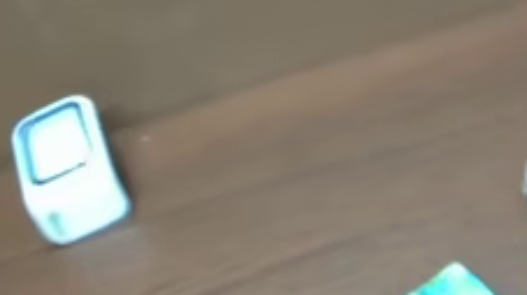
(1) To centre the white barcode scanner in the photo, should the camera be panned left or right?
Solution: left
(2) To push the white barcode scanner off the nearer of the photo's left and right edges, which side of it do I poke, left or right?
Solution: right
